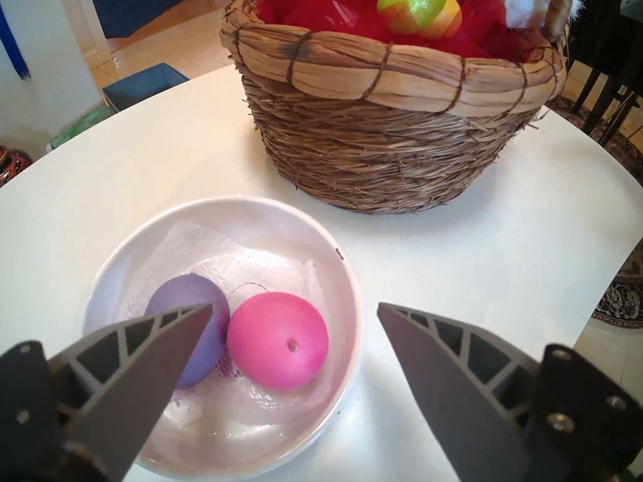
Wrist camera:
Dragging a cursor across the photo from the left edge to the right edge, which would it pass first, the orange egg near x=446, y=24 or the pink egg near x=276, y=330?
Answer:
The pink egg
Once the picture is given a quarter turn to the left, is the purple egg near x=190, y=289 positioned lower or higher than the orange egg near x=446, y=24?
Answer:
Lower
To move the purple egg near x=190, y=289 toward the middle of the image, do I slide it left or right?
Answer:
Right
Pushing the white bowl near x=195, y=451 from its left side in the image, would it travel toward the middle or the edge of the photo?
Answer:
The middle
